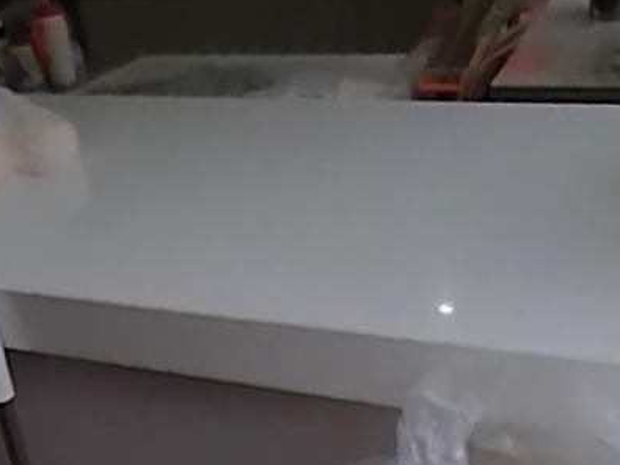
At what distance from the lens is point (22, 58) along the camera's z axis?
218.9 centimetres

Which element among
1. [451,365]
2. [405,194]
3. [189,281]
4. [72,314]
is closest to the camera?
[451,365]

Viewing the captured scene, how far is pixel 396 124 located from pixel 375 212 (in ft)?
0.49

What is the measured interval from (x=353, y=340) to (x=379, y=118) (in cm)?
66.8

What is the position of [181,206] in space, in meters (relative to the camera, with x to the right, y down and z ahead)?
(-0.219, -0.044, 1.499)

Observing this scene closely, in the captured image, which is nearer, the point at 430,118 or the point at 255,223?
the point at 430,118

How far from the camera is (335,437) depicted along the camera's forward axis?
0.76 metres

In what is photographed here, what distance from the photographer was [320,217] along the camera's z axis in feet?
4.78

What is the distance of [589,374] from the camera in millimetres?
617

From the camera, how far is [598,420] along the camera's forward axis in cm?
59.0

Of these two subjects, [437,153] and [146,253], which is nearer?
[437,153]

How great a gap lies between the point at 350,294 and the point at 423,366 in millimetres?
785

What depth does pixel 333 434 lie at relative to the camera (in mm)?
758

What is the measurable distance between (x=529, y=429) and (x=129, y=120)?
0.94m

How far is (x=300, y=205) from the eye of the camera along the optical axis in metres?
1.42

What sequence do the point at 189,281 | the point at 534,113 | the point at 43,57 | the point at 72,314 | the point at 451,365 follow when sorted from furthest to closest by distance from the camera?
the point at 43,57, the point at 189,281, the point at 534,113, the point at 72,314, the point at 451,365

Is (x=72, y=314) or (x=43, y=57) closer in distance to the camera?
(x=72, y=314)

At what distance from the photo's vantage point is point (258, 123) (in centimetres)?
141.3

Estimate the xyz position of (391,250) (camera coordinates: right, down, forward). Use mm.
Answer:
(127, 28, 1372)

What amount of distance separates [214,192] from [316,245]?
207 millimetres

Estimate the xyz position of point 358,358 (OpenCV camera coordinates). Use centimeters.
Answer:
(3.8, 9.9, 68.2)

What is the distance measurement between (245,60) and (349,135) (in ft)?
2.81

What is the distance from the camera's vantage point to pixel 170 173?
151.9 cm
